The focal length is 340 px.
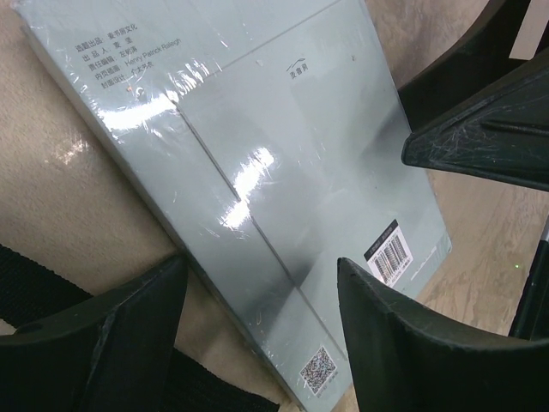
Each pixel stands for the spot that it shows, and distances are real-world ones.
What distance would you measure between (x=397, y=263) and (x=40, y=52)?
194mm

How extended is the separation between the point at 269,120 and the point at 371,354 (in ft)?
0.325

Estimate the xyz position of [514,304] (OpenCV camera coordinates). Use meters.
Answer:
(0.261, 0.106, 0.368)

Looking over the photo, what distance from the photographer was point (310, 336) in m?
0.168

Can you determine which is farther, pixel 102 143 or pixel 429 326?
pixel 102 143

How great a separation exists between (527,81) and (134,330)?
171 millimetres

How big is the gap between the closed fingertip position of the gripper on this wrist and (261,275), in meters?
0.005

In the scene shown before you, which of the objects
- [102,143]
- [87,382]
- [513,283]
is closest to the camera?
[87,382]

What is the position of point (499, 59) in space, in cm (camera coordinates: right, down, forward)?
(13.2, -8.9, 19.8)

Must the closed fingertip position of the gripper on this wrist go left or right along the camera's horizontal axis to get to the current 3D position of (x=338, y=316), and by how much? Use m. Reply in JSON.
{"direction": "right", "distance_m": 0.039}

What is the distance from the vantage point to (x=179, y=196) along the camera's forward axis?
127 millimetres

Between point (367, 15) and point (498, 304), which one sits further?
point (498, 304)

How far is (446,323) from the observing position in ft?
0.259

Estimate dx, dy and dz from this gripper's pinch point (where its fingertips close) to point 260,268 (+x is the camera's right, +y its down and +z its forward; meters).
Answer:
(-0.001, 0.002, 0.000)

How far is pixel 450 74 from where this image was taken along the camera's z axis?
20.3cm

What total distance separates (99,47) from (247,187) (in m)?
0.072

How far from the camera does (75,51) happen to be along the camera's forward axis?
0.351 ft

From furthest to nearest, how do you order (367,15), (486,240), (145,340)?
(486,240), (367,15), (145,340)

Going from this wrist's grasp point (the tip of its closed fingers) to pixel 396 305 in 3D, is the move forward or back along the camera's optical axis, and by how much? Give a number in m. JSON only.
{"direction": "back", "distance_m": 0.057}

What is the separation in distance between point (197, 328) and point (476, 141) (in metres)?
0.154

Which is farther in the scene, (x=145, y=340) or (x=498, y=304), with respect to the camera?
(x=498, y=304)

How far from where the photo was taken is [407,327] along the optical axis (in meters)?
0.074

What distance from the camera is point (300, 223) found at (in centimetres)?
15.8

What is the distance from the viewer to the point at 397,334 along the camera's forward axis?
0.076m

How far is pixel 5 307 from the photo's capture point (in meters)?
0.115

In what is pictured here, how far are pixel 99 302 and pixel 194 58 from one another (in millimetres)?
92

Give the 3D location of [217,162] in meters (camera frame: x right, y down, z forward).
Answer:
(-0.025, -0.018, 0.134)
